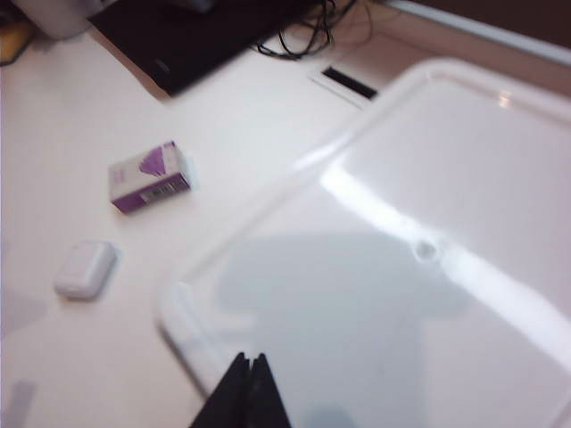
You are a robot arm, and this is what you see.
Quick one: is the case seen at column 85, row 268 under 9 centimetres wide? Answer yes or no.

yes

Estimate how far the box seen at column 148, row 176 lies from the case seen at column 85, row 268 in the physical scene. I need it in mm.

Looks like 107 millimetres.

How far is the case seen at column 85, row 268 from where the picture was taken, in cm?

That's 36.2 centimetres.

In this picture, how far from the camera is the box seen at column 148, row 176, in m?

Around 0.410 metres.

